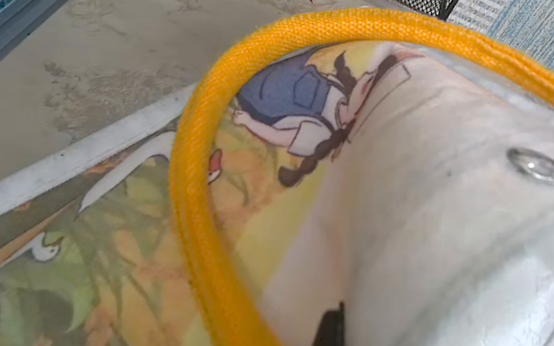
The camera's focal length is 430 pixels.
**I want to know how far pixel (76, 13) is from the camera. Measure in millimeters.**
444 millimeters

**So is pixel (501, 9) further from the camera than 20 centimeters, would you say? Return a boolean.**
true

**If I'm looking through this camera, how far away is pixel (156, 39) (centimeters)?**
44.7 centimeters

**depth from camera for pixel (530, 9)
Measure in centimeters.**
51.1 centimeters

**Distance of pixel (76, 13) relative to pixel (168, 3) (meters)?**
0.084 meters

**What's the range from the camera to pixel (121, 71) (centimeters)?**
42.1 centimeters

